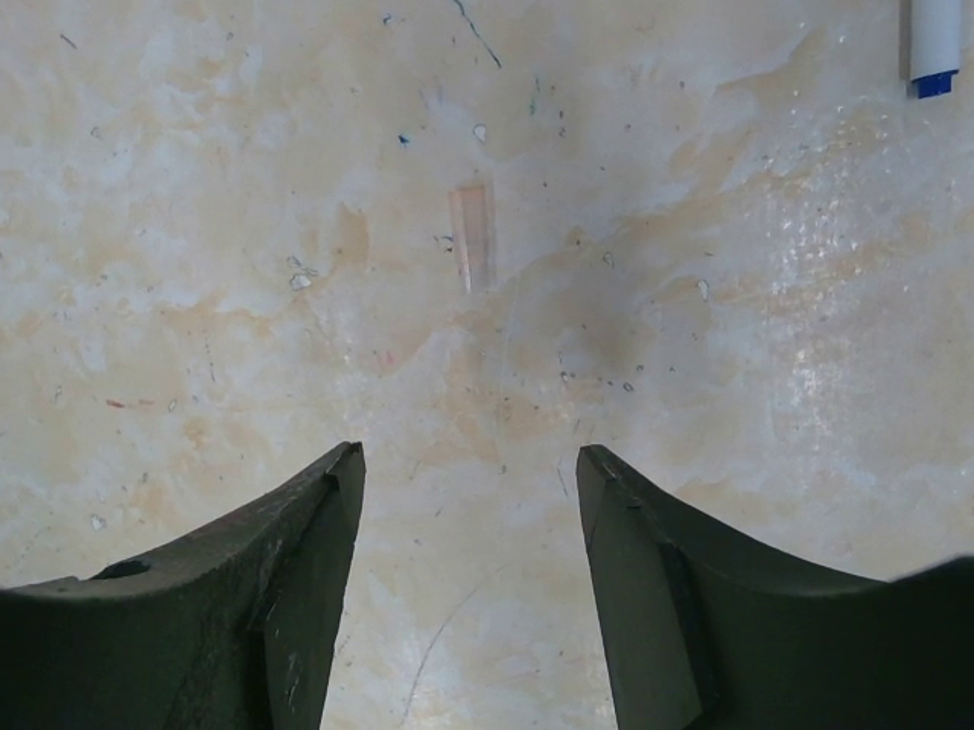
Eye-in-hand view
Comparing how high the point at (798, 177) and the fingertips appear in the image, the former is higher.
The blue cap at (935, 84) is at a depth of 150 millimeters.
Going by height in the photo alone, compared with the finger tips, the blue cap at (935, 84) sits higher.
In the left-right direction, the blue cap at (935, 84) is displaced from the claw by 118 millimeters right.
